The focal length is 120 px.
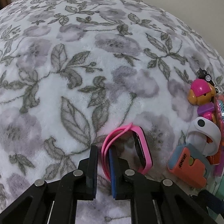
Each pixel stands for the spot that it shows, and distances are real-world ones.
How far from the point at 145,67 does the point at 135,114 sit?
0.075 meters

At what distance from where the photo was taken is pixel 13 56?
14.5cm

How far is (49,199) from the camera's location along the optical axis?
5.8 centimetres

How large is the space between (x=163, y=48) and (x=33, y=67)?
21.9 cm

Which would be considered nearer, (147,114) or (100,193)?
(100,193)

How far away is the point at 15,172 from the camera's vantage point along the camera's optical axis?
99mm

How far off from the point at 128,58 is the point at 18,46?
7.64 inches

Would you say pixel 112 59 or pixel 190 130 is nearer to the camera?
pixel 190 130

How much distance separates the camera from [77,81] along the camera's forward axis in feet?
0.480

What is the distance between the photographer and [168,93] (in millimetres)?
162

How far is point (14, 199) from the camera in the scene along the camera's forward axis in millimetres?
87

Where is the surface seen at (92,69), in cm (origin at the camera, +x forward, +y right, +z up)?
(15.5, -2.5, 5.7)

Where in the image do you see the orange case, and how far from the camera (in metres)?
[187, 165], 0.114 metres

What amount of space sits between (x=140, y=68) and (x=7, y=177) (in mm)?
230

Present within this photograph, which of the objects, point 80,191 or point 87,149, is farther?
point 87,149

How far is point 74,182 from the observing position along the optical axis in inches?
2.65

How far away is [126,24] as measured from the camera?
0.662ft

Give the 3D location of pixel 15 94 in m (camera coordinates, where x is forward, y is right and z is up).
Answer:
(0.128, -0.129, 0.025)
